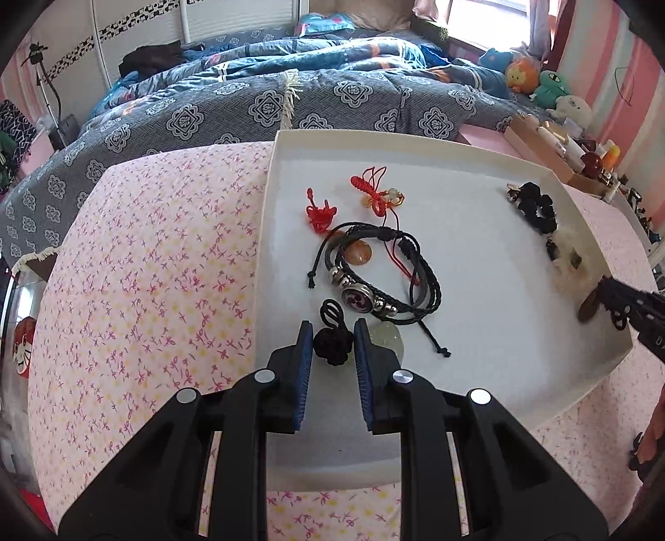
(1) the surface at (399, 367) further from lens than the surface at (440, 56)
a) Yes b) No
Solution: b
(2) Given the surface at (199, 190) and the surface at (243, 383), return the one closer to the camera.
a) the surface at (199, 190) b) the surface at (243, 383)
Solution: b
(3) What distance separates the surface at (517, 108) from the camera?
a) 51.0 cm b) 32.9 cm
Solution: a
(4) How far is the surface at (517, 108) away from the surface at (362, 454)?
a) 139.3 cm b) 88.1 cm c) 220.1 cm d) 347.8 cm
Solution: b
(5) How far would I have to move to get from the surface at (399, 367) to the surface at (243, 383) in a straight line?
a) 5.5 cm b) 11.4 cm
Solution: a
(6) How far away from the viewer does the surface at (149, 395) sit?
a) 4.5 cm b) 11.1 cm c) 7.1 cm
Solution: b
